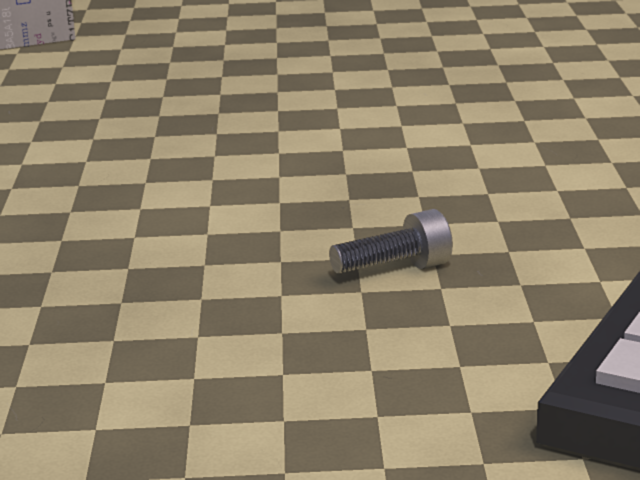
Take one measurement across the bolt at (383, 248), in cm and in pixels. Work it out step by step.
Physical size ≈ 3.3 cm
Opposite edges: (330, 260), (451, 233)
Size in the image = √((451 - 330)² + (260 - 233)²) = 124 px
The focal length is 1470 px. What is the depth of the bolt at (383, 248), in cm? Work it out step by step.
Depth = focal length × physical size / size in the image = 1470 × 3.3 / 124 = 39.1 cm
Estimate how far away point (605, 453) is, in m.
0.308
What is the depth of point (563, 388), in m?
0.312
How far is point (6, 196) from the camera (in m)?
0.458
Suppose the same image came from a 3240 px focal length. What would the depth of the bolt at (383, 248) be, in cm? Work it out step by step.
Depth = focal length × physical size / size in the image = 3240 × 3.3 / 124 = 86.2 cm
